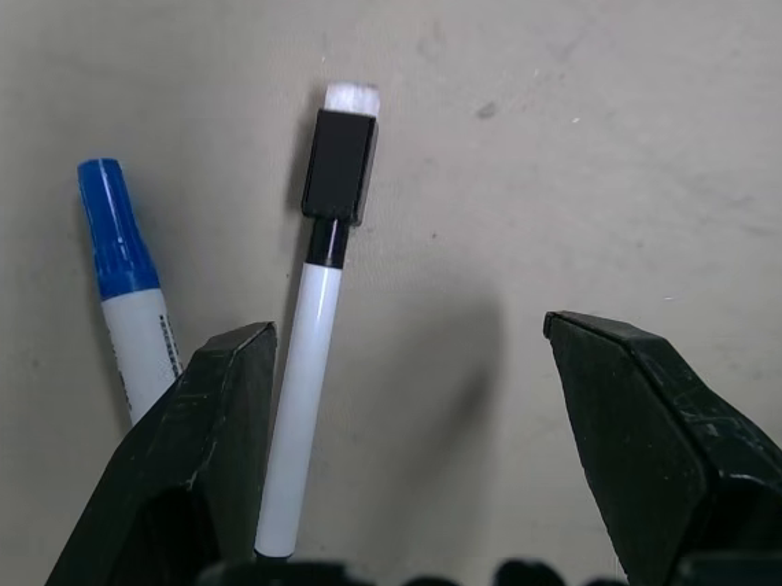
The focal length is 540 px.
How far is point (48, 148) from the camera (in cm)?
12.8
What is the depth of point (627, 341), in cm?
8.0
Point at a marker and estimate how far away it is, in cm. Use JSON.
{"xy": [133, 305], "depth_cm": 11.6}
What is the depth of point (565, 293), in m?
0.122
